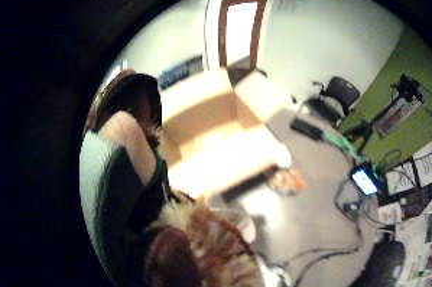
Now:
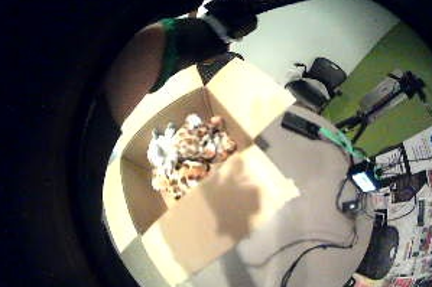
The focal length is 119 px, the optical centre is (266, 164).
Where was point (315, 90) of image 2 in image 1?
[330, 107]
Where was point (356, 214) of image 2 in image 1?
[357, 215]
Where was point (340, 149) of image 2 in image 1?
[342, 152]
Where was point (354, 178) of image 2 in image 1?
[354, 177]
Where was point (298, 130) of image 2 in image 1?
[304, 132]
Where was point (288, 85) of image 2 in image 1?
[305, 102]
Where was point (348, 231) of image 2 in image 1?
[347, 230]
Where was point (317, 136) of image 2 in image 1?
[320, 138]
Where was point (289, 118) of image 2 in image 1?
[297, 121]
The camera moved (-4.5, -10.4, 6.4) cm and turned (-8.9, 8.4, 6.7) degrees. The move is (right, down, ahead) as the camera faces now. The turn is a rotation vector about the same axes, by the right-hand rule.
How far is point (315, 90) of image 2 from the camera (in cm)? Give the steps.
In image 1: (330, 107)
Lens distortion: too large to triangulate
Estimated depth ≈ 133.2 cm
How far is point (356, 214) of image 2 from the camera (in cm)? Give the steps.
In image 1: (357, 215)
Lens distortion: too large to triangulate
Estimated depth ≈ 36.2 cm
